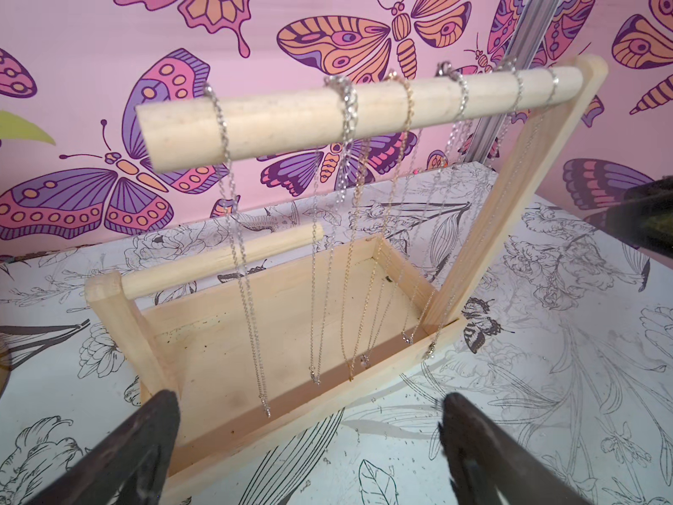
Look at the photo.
Calculate the distance from the point at (157,236) to the point at (338,468). I need it in mm. Roughly is fine.
I'd say 351 millimetres.
Calculate the distance from the point at (8,356) to the point at (496,83). I need it in mm. Roughly is fine.
I'd say 432 millimetres.
Calculate the distance from the point at (592,198) to the point at (412,362). I need it in mm. Roughly is fine.
I'd say 531 millimetres.
What's the camera's distance to the point at (592,198) (mm)? Roughly is fine.
The depth is 577 millimetres.
How far away does the point at (412,362) sit from the point where this was shot (mm)? Roughly is fine.
Maybe 293 millimetres.
